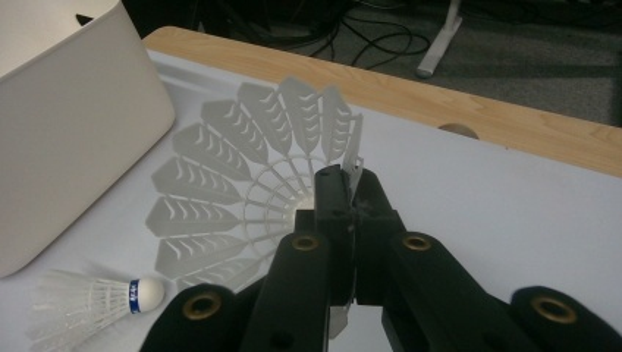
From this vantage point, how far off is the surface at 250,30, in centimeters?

The depth is 145.4 centimeters.

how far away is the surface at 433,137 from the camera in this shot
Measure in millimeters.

The surface at 433,137 sits about 346 millimeters away.

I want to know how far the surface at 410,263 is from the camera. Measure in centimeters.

Roughly 6.5 centimeters from the viewpoint.

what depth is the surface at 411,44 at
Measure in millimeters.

1521 millimeters.

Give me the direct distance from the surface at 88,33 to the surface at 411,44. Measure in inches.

59.7 inches or so.

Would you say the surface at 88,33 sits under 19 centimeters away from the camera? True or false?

False.

